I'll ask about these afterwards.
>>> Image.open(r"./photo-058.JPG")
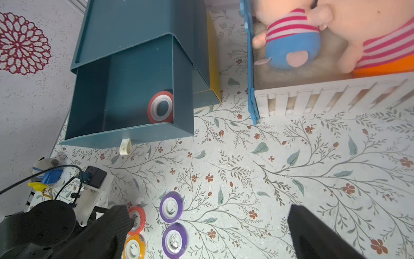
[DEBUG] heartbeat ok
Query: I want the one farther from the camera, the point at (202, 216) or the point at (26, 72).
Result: point at (26, 72)
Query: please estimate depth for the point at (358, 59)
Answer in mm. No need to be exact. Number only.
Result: 251
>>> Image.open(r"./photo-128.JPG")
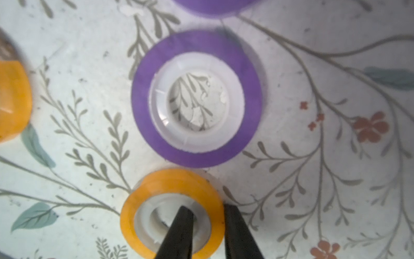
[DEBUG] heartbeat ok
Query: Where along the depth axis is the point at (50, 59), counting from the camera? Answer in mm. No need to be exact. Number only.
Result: 77
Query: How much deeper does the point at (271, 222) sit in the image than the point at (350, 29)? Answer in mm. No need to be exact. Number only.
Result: 34
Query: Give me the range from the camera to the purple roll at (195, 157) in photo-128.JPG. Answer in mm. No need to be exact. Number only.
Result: 82
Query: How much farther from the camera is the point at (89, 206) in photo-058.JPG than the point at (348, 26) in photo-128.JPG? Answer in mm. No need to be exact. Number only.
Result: 268
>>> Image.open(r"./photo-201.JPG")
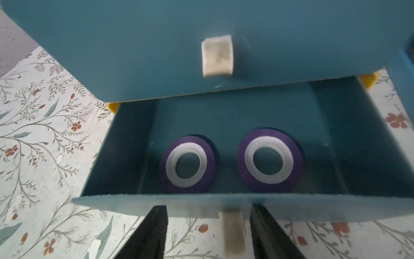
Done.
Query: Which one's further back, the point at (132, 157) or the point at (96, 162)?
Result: point at (132, 157)
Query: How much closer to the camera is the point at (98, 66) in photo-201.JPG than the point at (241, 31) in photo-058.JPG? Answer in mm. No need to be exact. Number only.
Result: 345
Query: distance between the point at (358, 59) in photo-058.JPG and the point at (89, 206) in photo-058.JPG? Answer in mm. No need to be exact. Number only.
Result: 507
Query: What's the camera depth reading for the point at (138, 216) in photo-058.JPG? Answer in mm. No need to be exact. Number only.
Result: 414
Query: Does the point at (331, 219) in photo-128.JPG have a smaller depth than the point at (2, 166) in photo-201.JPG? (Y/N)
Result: Y.
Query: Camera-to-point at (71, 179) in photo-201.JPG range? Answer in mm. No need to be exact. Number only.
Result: 203
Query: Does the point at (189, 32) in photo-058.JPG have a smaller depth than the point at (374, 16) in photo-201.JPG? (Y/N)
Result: N.
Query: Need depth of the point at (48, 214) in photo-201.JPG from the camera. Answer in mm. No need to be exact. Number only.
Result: 188
